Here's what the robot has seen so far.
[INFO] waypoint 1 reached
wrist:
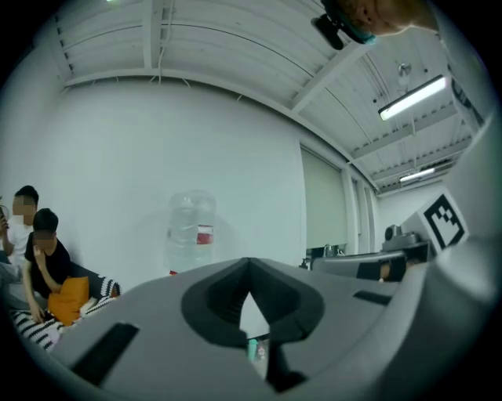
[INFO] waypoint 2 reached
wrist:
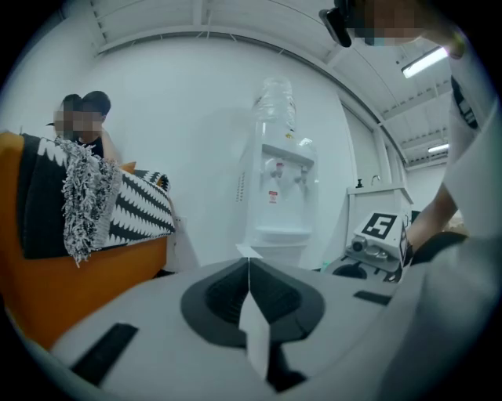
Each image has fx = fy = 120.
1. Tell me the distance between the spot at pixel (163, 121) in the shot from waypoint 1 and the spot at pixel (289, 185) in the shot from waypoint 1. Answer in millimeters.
1430
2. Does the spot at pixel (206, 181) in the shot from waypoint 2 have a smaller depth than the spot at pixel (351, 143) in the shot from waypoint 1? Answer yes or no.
yes
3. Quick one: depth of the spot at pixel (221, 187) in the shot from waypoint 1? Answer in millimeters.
936
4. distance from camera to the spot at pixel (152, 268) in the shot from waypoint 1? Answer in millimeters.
604
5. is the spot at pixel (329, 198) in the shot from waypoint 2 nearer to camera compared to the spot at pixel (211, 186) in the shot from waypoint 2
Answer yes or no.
no
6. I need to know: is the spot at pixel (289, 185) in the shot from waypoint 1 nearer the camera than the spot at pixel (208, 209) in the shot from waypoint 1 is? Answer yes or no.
no
